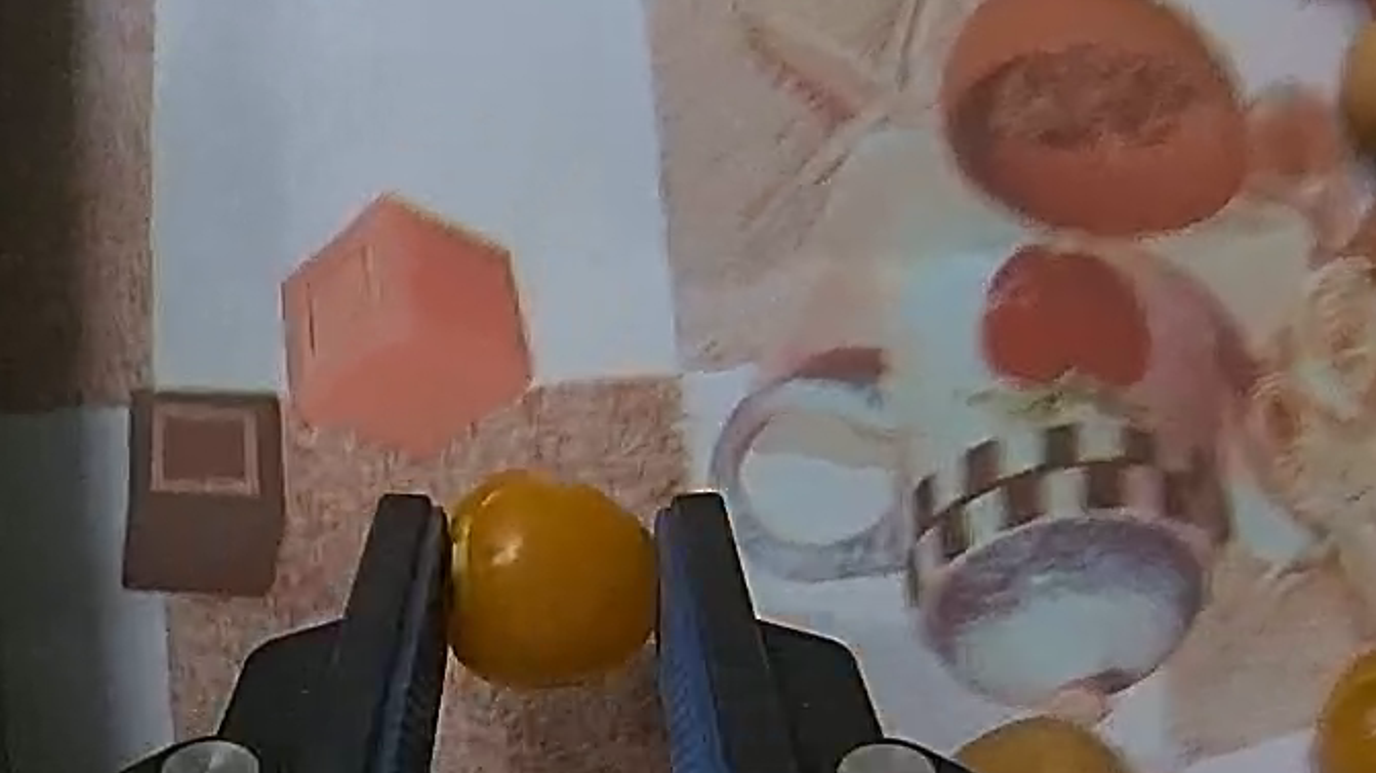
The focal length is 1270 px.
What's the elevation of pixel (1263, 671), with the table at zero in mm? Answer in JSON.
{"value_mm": 0}
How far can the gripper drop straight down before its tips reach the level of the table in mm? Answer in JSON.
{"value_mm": 22}
